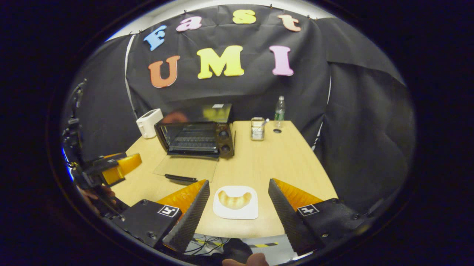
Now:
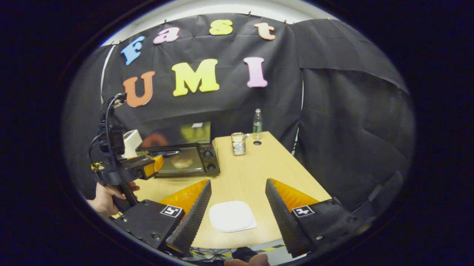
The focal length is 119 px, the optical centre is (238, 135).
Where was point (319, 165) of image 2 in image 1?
[335, 164]
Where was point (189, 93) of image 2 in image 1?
[214, 77]
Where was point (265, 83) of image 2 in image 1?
[291, 72]
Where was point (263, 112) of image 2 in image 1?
[286, 100]
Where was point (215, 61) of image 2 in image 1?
[240, 48]
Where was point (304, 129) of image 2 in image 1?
[328, 124]
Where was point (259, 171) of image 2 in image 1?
[274, 160]
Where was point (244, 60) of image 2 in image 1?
[270, 48]
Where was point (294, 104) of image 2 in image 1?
[320, 97]
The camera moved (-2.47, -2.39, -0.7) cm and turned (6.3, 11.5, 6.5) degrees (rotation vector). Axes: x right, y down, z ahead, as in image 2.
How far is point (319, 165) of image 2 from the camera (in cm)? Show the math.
Same point in image 1: (335, 164)
Lens distortion: too large to triangulate
Estimated depth ≈ 83.9 cm
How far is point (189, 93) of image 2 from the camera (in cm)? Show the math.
Same point in image 1: (214, 77)
Lens distortion: too large to triangulate
Estimated depth ≈ 76.3 cm
